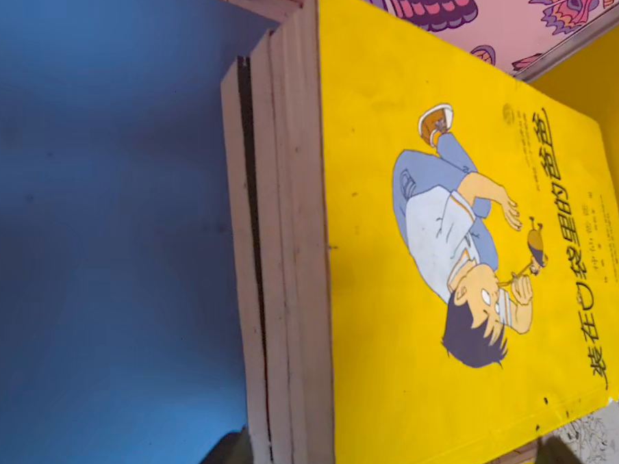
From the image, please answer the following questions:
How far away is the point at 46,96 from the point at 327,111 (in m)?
0.098

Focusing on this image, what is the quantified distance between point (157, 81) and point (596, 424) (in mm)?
576

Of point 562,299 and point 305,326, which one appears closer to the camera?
point 305,326

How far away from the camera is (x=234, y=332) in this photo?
0.589ft

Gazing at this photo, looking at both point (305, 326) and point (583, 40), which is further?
point (583, 40)

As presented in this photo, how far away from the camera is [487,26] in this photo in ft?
1.868

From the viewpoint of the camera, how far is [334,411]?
0.125 meters

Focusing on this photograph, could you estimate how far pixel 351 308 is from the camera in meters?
0.132

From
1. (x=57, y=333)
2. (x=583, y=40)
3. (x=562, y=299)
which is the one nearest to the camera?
(x=57, y=333)

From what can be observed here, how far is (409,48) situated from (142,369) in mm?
137

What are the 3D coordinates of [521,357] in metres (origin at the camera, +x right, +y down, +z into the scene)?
(0.083, 0.046, 0.173)

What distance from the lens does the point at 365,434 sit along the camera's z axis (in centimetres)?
12.9

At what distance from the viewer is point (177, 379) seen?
166 millimetres

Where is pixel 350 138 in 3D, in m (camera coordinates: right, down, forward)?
(0.013, -0.027, 0.141)

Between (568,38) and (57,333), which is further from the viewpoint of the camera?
(568,38)

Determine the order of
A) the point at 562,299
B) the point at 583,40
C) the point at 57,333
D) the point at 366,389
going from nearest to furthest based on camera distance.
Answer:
the point at 366,389, the point at 57,333, the point at 562,299, the point at 583,40

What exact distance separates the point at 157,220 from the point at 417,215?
0.303 feet

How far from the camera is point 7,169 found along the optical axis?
160 millimetres

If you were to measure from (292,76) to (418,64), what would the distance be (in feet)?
0.159

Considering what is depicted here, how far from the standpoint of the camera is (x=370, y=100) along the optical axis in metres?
0.148

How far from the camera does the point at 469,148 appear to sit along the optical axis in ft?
0.578

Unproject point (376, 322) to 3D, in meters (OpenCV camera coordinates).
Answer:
(0.020, 0.025, 0.136)

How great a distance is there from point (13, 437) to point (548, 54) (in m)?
0.735
